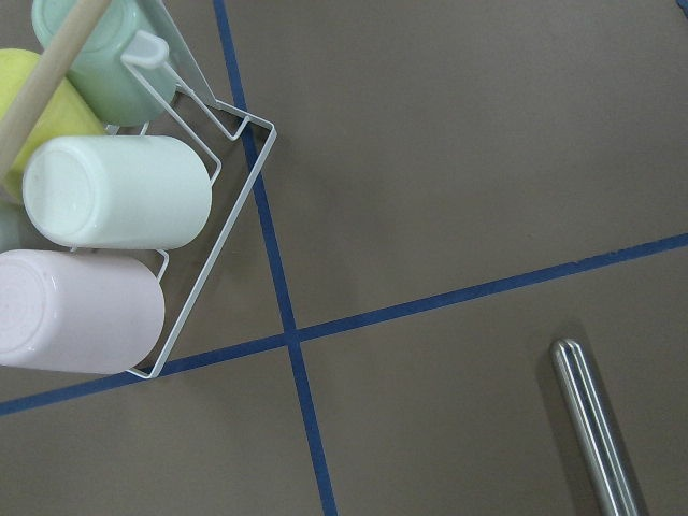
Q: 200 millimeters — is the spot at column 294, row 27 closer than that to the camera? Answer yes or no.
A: no
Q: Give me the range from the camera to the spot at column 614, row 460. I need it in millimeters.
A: 353 millimeters
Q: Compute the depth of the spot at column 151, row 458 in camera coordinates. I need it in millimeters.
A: 380 millimeters
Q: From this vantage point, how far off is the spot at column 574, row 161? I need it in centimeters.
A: 41.3 centimeters
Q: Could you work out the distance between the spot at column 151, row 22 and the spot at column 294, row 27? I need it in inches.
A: 6.7 inches
